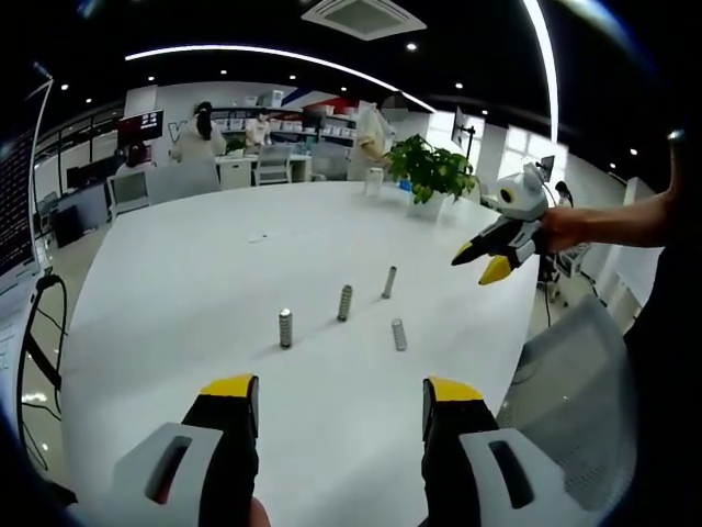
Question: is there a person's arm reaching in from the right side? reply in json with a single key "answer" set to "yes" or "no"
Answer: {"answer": "yes"}

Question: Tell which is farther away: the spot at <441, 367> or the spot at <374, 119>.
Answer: The spot at <374, 119>

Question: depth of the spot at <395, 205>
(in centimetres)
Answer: Roughly 101.6 cm

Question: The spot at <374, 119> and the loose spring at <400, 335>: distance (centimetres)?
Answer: Roughly 169.1 cm

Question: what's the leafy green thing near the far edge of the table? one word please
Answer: plant

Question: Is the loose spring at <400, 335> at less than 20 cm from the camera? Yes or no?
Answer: No

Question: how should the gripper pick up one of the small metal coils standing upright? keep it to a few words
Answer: grip its sides gently

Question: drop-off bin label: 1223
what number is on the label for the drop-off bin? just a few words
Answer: 1223

